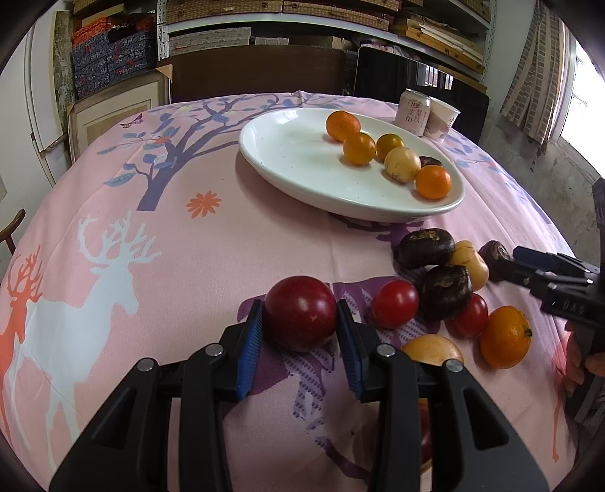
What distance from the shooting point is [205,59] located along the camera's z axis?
72.6 cm

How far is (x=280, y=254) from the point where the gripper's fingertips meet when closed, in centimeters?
4.6

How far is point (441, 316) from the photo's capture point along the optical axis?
123 mm

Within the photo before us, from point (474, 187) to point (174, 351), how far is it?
0.41 metres

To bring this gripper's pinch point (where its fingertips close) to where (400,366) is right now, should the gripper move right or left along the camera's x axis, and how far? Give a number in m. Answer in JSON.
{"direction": "right", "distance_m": 0.034}

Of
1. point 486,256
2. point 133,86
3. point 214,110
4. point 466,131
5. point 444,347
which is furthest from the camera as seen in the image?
point 466,131

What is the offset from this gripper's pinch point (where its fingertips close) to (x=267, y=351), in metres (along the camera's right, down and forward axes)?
(-0.017, 0.021, -0.012)

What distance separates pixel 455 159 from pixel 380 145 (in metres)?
0.20

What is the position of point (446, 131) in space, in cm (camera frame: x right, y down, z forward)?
(30.6, -24.3, 36.6)

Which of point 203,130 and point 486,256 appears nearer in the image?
point 486,256

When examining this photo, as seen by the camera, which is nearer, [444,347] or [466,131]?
[444,347]

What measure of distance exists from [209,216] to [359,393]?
16.8cm

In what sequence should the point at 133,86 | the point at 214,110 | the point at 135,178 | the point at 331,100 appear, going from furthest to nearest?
1. the point at 133,86
2. the point at 331,100
3. the point at 214,110
4. the point at 135,178

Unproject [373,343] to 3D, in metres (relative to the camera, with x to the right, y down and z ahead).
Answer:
(0.029, 0.036, 0.081)

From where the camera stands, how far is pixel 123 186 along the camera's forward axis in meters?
0.20

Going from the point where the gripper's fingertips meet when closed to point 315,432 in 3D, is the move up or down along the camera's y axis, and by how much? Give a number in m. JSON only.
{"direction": "down", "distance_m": 0.057}

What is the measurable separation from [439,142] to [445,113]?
0.07 meters

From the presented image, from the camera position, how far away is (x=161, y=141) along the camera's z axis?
11.18 inches

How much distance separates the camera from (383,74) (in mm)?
2002

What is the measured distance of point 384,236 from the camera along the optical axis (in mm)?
184

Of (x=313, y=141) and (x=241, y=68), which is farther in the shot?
(x=241, y=68)

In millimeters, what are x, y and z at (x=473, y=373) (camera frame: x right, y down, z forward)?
(121, 86, 109)

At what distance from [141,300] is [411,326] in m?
0.18

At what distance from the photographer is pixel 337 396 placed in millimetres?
105

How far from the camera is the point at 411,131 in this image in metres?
0.37

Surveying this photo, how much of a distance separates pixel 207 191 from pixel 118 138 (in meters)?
0.31

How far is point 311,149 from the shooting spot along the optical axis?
26.2 centimetres
